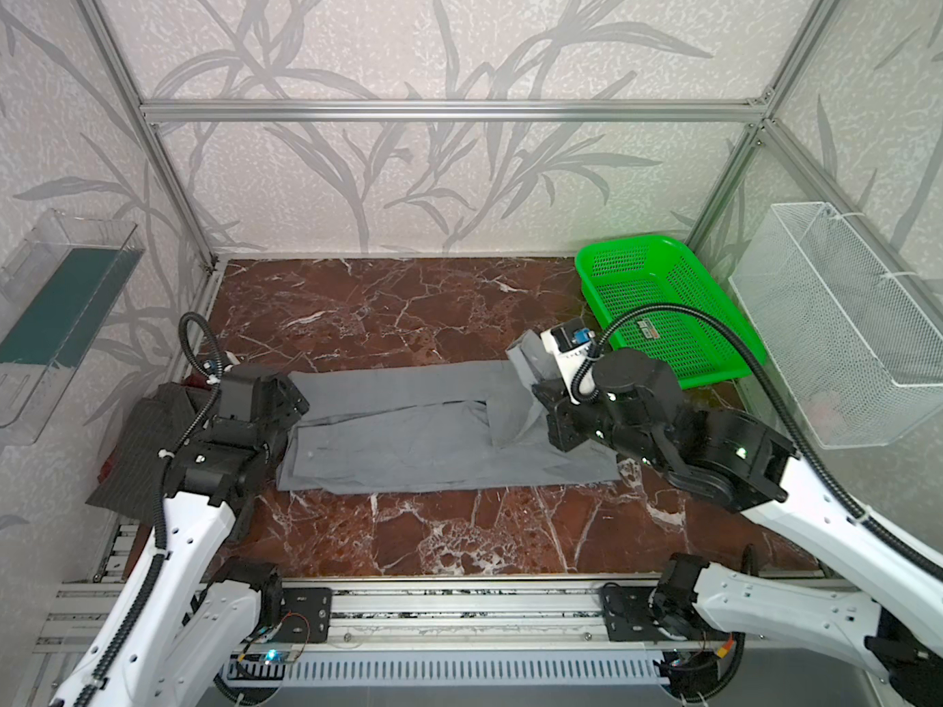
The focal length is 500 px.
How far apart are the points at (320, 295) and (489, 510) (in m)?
0.60
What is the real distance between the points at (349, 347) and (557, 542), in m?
0.55
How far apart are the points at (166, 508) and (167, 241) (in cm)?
78.1
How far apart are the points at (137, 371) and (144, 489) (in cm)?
26.7
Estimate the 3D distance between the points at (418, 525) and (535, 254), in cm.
70.5
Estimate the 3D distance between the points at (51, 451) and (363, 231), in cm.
74.5
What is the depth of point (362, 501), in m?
0.87
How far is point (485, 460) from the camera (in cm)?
90.8
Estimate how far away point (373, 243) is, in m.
1.27
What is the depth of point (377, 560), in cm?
81.3
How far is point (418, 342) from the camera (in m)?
1.09
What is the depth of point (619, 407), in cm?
48.6
